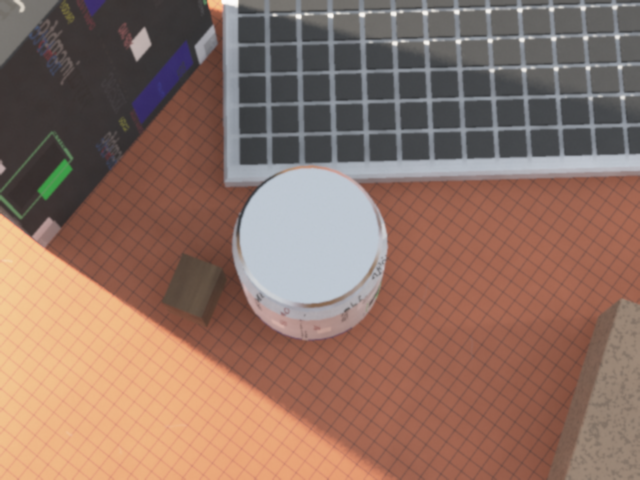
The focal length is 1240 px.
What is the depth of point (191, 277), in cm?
69.0
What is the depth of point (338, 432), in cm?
70.3
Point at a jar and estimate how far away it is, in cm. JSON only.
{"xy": [310, 252], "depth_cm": 62.9}
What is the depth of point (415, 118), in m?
0.728
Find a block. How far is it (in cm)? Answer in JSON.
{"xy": [194, 290], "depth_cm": 68.8}
